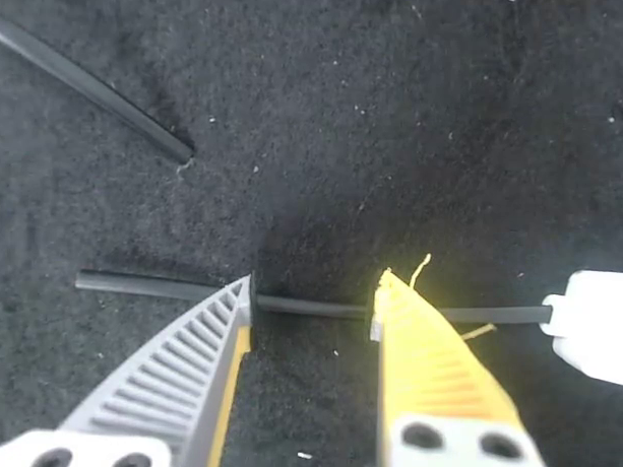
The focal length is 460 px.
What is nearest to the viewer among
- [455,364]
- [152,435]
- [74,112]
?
[152,435]

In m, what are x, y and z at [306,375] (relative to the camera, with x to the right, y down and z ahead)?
(-0.002, 0.043, 0.141)

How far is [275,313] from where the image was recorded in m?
0.138

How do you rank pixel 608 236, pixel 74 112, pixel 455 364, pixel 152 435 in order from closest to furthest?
pixel 152 435, pixel 455 364, pixel 74 112, pixel 608 236

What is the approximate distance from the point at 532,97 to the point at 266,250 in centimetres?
9.2

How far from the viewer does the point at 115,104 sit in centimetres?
12.0

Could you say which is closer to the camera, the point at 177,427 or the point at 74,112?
the point at 177,427

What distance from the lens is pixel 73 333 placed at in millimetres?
131

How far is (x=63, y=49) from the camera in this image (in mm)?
124

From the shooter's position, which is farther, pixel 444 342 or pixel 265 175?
pixel 265 175

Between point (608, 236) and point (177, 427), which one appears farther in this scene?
point (608, 236)

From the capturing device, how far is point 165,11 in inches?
5.01

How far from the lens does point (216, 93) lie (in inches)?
5.11

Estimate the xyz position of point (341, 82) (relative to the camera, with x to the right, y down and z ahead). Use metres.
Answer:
(0.009, -0.044, 0.134)

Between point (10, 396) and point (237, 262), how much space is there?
75 millimetres

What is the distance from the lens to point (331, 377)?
14.2 cm

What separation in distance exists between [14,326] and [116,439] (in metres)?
0.083

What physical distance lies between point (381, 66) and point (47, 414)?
0.140m

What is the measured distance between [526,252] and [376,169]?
54 mm

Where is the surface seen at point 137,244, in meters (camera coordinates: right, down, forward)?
(-0.049, 0.003, 0.131)

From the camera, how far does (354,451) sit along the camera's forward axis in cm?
14.5

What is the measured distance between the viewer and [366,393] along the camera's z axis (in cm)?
14.3

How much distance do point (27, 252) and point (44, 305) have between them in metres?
0.015
